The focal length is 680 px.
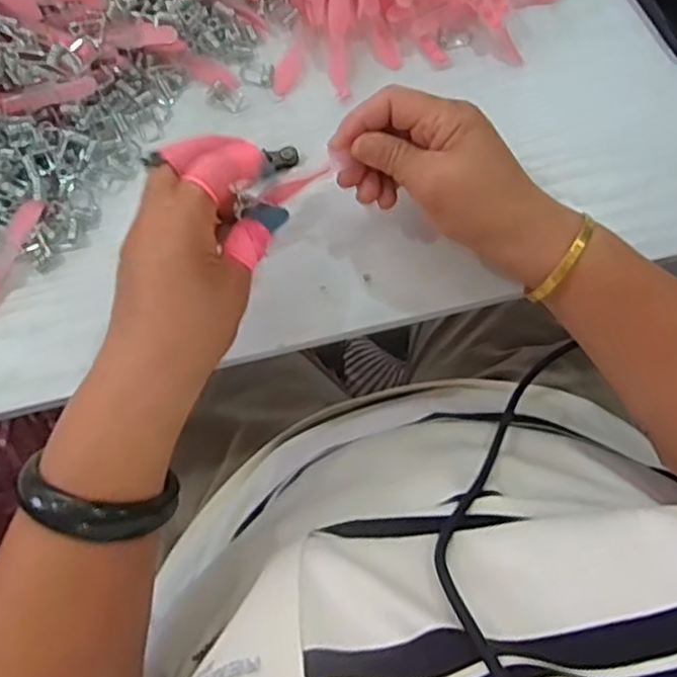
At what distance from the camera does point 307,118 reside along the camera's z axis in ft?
1.377

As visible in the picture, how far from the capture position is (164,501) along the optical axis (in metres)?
0.349

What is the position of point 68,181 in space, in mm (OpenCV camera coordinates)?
(-166, -100, 408)

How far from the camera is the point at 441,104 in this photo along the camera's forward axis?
333 mm

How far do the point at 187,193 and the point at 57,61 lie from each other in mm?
157

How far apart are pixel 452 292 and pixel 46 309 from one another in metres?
0.243

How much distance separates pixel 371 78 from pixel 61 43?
0.196 meters

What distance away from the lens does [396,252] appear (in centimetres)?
40.9

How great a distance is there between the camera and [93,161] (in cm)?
41.1

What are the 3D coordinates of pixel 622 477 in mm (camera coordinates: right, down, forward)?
(161, 72, 404)

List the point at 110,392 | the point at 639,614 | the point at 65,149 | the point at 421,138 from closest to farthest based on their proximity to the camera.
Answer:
the point at 639,614, the point at 110,392, the point at 421,138, the point at 65,149

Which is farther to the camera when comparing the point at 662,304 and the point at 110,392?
the point at 662,304

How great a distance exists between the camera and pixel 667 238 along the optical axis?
16.00 inches

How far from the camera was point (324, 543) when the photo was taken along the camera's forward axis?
0.333 m

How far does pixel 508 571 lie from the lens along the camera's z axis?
0.990 feet

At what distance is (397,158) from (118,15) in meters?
0.209

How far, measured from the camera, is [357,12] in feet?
1.344

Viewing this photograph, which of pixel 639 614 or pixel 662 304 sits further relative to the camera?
pixel 662 304

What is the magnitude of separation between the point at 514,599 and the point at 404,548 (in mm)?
51

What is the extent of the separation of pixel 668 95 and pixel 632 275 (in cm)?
15.9

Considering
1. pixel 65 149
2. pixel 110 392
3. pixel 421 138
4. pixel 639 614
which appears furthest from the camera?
pixel 65 149

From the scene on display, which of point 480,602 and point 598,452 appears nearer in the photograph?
point 480,602

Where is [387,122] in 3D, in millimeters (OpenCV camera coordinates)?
(26, -118, 347)
